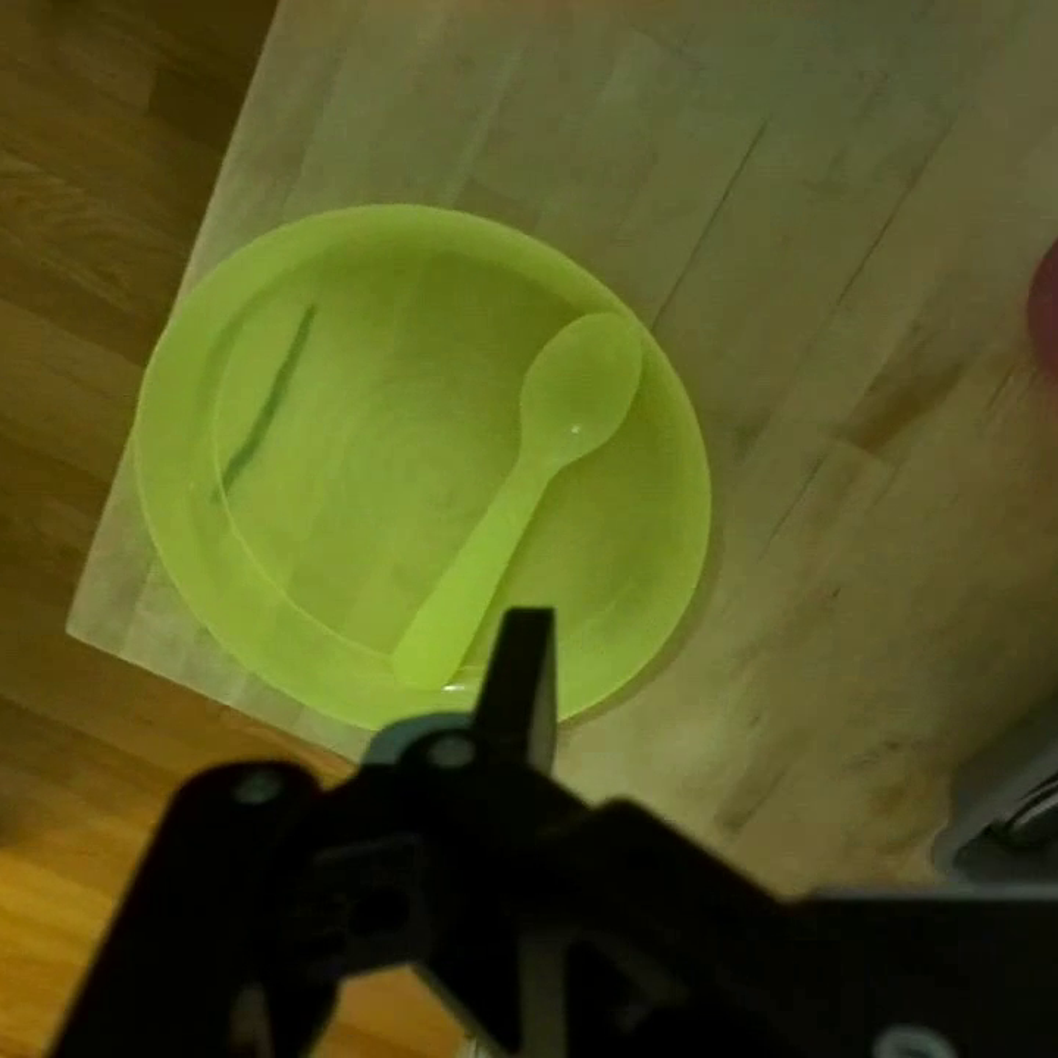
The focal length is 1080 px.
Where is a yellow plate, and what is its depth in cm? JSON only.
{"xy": [325, 431], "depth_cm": 36.1}
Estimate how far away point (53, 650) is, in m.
1.533
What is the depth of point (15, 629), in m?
1.521
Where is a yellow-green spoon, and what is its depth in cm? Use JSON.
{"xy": [587, 369], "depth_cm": 33.6}
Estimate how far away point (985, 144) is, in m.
0.313
